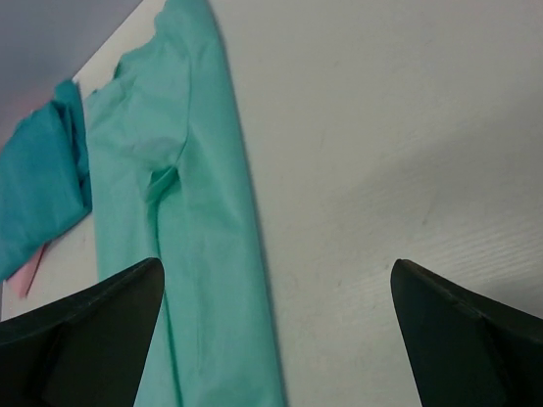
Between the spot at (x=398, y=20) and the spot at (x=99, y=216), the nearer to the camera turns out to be the spot at (x=398, y=20).
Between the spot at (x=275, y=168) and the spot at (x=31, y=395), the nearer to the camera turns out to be the spot at (x=31, y=395).
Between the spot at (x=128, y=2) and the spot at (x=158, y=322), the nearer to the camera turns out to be the spot at (x=158, y=322).
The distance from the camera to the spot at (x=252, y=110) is 13.6 inches.
